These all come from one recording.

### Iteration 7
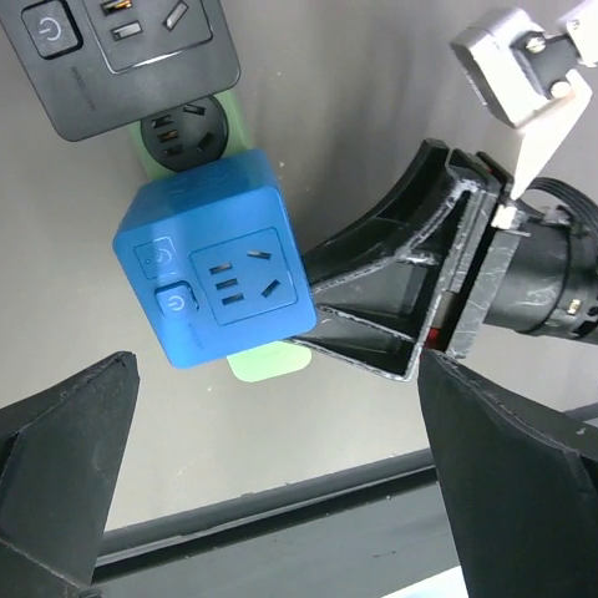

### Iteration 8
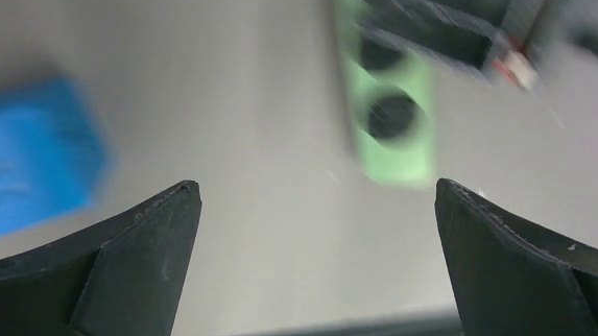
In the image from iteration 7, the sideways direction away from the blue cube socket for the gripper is right.
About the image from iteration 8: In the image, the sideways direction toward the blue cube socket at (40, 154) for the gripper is left.
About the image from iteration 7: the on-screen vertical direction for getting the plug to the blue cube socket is down
